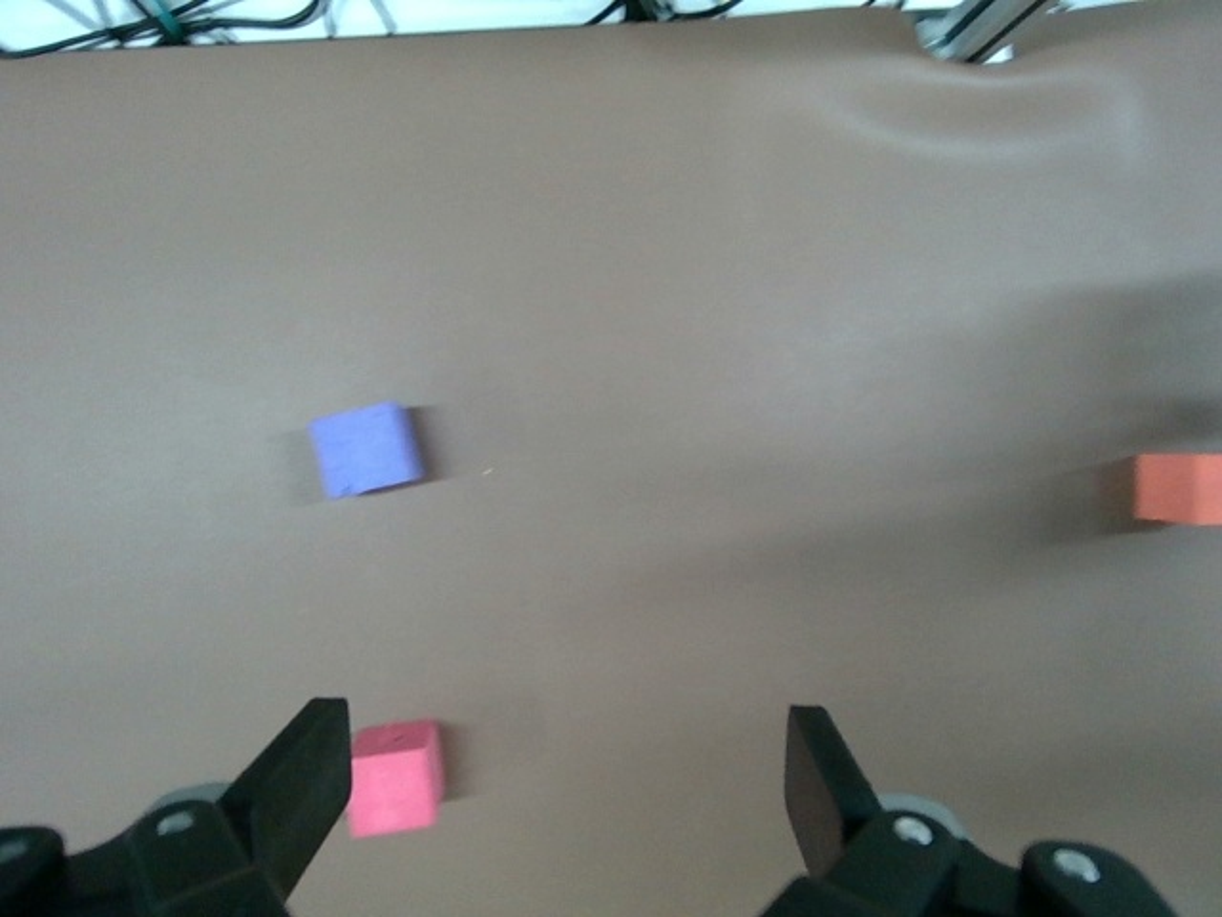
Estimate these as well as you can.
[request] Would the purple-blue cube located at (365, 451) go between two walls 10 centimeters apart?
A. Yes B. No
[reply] A
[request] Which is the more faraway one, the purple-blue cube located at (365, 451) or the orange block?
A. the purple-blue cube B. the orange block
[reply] B
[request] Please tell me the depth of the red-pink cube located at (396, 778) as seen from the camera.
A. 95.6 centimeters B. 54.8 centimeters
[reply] B
